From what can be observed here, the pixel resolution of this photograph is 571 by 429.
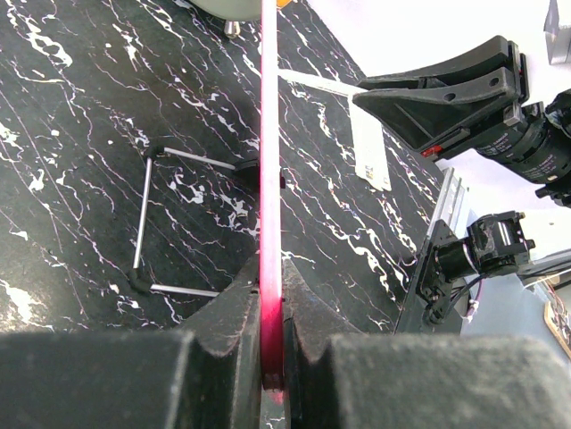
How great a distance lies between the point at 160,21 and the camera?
48.3cm

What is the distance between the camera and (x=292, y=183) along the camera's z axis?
1.707 feet

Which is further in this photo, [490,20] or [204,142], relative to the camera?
[490,20]

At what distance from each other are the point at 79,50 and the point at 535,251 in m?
0.636

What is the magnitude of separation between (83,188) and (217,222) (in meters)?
0.137

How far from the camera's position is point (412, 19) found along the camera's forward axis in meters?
0.724

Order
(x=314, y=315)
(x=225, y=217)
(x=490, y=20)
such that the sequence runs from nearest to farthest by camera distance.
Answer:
(x=314, y=315) → (x=225, y=217) → (x=490, y=20)

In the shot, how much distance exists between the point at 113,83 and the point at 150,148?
8.2 centimetres

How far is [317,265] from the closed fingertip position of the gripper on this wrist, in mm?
349

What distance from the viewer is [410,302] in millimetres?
585

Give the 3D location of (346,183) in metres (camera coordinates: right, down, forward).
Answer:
(0.094, -0.047, 0.600)

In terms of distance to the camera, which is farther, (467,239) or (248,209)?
(467,239)

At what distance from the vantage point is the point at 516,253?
557 mm

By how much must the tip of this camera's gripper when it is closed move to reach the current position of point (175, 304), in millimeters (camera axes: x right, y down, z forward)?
(-96, 64, 205)

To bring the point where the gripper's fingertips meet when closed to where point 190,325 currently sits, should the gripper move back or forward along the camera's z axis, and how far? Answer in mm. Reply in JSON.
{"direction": "back", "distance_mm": 70}

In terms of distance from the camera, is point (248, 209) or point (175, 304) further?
point (248, 209)

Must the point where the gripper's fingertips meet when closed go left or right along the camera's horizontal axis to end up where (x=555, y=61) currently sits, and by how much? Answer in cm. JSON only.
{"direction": "right", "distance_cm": 20.1}

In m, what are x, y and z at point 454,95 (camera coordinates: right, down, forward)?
(0.138, -0.097, 0.317)

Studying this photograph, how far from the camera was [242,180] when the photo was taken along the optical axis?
46.5 cm

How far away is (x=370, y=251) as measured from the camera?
0.572m

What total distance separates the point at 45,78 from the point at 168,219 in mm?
176

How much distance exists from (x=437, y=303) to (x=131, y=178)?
1.626ft

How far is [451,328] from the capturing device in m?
0.629

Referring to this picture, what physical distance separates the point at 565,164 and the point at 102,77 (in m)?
0.466

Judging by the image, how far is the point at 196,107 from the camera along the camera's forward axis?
466mm

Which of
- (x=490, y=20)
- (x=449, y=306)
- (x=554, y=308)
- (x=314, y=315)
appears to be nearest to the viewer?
(x=314, y=315)

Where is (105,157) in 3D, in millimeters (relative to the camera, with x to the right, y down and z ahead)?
(-173, -54, 366)
